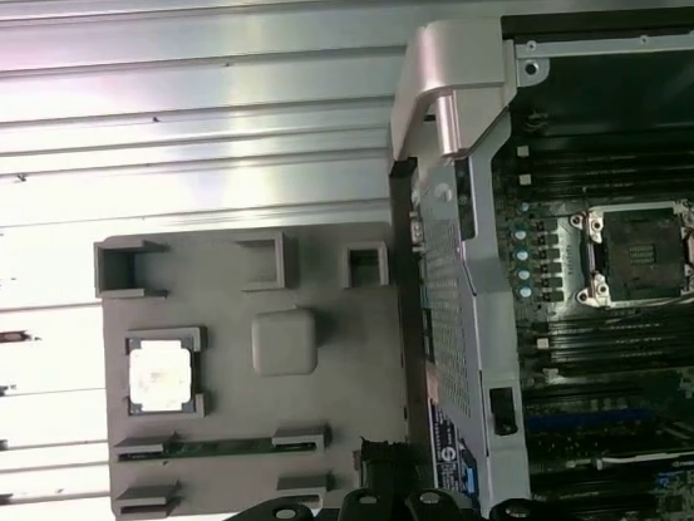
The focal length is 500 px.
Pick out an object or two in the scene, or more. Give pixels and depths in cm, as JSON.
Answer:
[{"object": "cpu", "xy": [163, 373], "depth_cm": 35.0}, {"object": "socket", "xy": [640, 255], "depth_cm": 35.7}]

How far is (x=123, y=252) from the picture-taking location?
35.8cm

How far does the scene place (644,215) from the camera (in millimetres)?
359

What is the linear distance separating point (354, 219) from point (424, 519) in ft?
0.927

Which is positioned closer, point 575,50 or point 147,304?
point 575,50

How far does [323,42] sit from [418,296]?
0.685 feet

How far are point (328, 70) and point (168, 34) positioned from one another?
126mm

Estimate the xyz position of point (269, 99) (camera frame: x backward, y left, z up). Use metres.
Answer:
(-0.384, 0.059, 0.123)

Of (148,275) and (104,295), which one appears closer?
(104,295)

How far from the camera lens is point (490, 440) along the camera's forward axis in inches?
7.99

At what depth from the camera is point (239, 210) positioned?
0.379 m

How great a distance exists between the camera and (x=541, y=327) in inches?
13.96

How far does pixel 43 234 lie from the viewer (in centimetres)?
37.8

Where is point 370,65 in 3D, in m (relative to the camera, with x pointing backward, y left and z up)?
(-0.385, -0.018, 0.150)

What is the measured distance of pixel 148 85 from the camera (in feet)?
1.264

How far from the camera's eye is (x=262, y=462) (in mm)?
360

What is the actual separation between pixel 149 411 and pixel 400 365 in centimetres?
18.2
